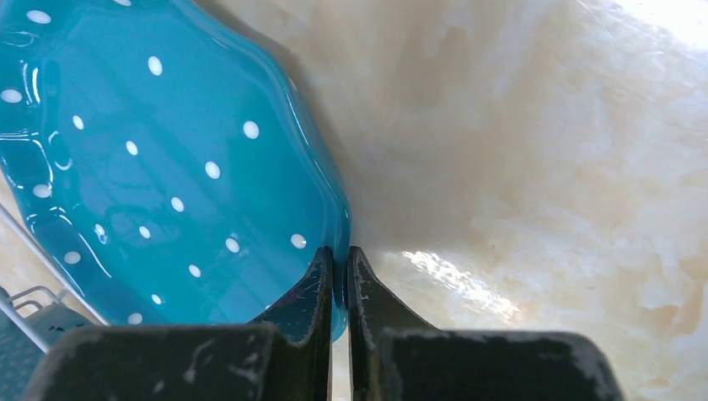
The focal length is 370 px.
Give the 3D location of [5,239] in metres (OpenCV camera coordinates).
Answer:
(-0.267, 0.030, 0.276)

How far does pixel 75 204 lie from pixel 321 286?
19.0 cm

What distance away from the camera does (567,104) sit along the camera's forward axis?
0.345 ft

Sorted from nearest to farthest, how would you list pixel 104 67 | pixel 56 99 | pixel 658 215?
1. pixel 658 215
2. pixel 104 67
3. pixel 56 99

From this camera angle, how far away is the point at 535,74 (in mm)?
105

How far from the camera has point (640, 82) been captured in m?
0.097

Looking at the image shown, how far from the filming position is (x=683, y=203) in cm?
10.5

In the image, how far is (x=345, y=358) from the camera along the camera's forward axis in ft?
0.379

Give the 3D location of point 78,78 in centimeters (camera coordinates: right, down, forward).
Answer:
(-12.8, -5.6, 16.7)

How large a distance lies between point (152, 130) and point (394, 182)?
112mm

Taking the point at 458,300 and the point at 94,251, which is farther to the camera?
the point at 94,251

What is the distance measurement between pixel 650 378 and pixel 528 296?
5.2 cm

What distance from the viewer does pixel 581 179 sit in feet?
0.368

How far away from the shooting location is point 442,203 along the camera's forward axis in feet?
0.435

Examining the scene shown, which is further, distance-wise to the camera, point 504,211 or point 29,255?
point 29,255

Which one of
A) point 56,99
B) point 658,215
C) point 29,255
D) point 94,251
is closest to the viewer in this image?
point 658,215

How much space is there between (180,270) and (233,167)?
8.0 centimetres

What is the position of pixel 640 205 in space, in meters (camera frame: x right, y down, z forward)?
(0.087, 0.001, 0.109)

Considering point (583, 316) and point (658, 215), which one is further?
point (583, 316)

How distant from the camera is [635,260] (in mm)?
116

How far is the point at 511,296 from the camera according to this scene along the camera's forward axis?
13.8 cm

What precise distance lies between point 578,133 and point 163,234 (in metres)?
0.189

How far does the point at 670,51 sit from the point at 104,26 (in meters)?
0.196
